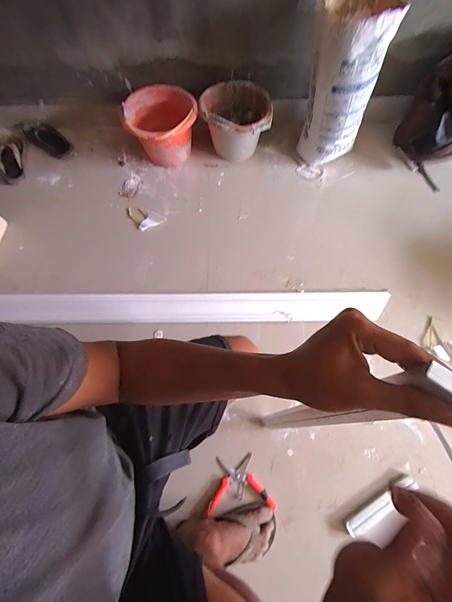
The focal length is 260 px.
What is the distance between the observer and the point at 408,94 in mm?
1100

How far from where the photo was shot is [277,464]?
0.734m

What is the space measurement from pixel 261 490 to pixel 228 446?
129mm

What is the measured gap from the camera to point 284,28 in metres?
0.964

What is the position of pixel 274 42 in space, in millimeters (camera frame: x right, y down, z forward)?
(203, -1088, 1015)

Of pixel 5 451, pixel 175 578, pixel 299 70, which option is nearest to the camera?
pixel 5 451

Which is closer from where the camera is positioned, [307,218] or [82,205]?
[307,218]

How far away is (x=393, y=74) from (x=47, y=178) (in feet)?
5.296

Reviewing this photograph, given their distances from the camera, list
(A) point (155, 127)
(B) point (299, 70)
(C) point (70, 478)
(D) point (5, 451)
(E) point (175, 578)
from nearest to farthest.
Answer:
(D) point (5, 451)
(C) point (70, 478)
(E) point (175, 578)
(B) point (299, 70)
(A) point (155, 127)

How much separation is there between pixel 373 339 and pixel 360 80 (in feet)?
3.327

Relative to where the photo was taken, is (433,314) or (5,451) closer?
(5,451)

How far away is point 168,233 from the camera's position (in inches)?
40.59

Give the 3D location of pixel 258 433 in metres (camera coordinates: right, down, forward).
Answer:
(0.095, 0.369, 0.757)

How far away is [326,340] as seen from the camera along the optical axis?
230mm

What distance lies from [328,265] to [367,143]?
723 mm

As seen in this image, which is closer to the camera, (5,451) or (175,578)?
(5,451)

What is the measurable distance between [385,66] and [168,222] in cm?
114.0

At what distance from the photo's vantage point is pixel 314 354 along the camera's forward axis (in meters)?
0.236

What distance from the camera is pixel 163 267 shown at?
0.957m

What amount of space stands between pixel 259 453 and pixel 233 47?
1.478m

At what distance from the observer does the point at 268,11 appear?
0.926 m

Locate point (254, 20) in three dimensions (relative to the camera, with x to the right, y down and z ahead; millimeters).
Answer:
(112, -1082, 925)

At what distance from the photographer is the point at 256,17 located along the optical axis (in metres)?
0.926
